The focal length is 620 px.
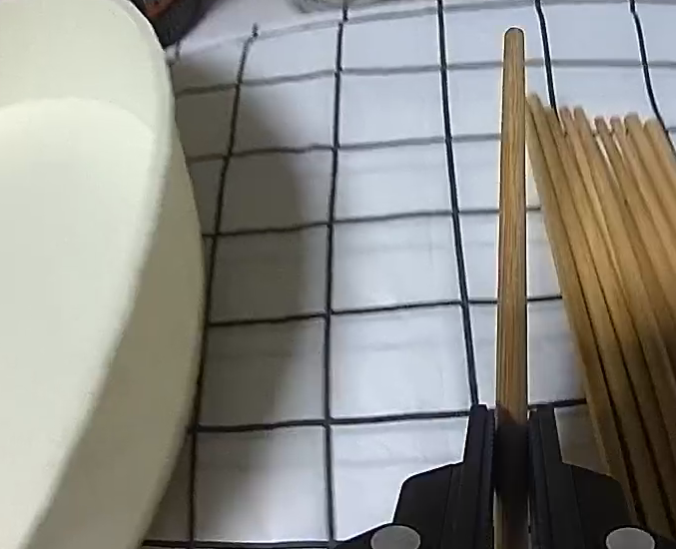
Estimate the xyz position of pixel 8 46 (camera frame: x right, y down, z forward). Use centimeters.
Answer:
(-16.9, -10.5, 25.5)

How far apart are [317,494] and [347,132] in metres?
0.147

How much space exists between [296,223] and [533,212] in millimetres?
91

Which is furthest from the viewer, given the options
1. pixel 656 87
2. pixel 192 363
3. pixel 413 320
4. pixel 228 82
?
pixel 228 82

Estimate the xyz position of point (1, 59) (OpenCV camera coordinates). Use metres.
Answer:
(-0.175, -0.101, 0.260)

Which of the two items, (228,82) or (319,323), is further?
(228,82)

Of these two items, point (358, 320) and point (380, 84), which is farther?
point (380, 84)

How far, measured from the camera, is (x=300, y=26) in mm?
283

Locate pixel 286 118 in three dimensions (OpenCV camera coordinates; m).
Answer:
(-0.025, -0.067, 0.262)

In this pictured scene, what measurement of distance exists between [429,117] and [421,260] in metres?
0.072

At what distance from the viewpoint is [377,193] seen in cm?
23.7

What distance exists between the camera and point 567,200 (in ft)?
0.711

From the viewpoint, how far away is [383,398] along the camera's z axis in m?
0.193

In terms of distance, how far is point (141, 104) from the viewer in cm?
23.6

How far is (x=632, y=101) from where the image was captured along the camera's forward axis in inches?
9.49

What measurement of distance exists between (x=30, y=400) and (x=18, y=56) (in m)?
0.167

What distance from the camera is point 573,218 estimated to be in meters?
0.213

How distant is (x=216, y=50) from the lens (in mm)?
289

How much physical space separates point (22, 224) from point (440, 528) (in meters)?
0.220

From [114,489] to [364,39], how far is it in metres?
0.216

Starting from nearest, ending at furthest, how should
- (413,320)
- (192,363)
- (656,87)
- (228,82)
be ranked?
(192,363) < (413,320) < (656,87) < (228,82)

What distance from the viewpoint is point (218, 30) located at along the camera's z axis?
0.323m

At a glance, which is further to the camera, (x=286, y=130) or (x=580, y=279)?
(x=286, y=130)
